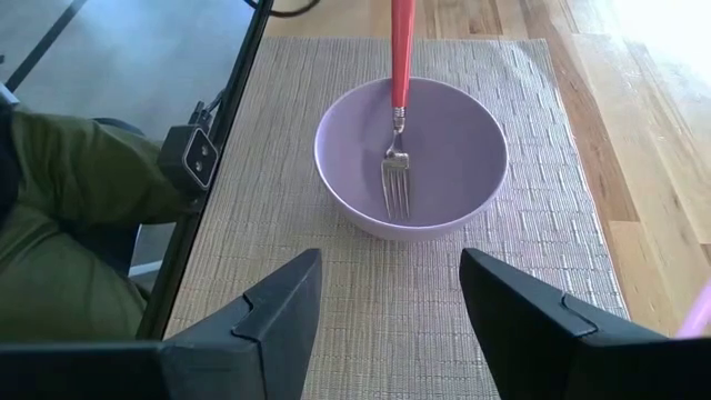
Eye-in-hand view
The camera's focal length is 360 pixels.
What distance is the fork at (397, 167) from the camera at?
31.6 cm.
the point at (452, 70) vs the point at (443, 348), which is further away
The point at (452, 70).
Which of the point at (74, 316) and the point at (562, 243) is at the front, depth-wise?
The point at (562, 243).
Please tell me whether the point at (16, 222) or the point at (456, 381) is farther from the camera.
The point at (16, 222).
Compute the depth of the point at (652, 199) in camera coordinates.
33.6 cm.
Distance of the point at (16, 222) relative to the fork at (397, 167)?
58.7 cm.
